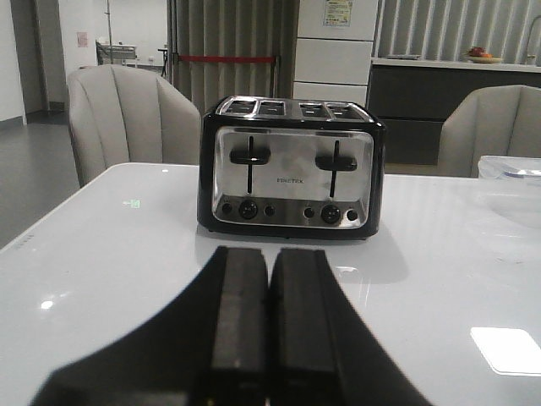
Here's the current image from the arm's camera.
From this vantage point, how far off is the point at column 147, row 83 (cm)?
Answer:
156.7 cm
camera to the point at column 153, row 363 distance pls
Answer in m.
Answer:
0.067 m
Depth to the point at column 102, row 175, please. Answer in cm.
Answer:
85.1 cm
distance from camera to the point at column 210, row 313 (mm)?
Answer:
83 mm
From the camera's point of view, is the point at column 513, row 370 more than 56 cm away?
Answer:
No
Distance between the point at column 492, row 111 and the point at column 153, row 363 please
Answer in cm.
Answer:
183.8 cm
